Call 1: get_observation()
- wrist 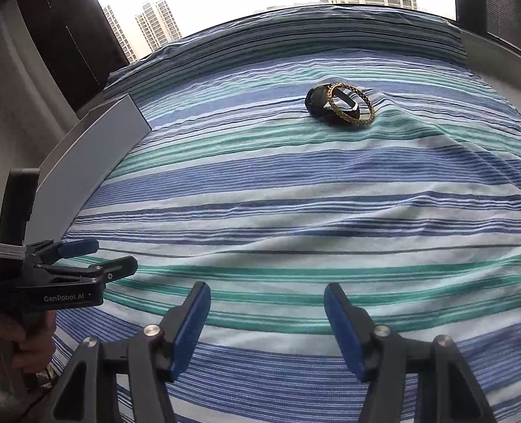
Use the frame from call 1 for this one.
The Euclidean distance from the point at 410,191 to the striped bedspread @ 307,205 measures 4 in.
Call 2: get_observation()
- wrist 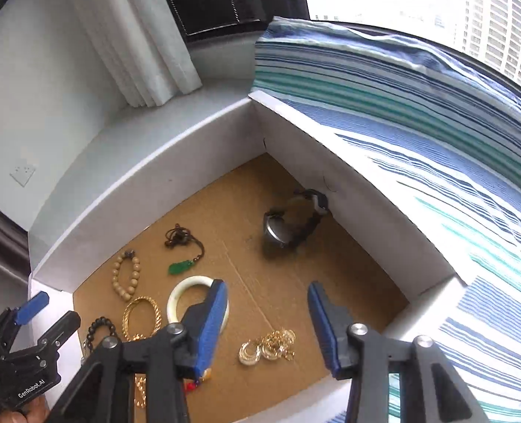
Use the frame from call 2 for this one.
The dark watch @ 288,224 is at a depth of 10 in.
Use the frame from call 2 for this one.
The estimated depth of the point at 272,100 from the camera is 10 in.
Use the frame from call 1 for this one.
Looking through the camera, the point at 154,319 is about 7 in away.
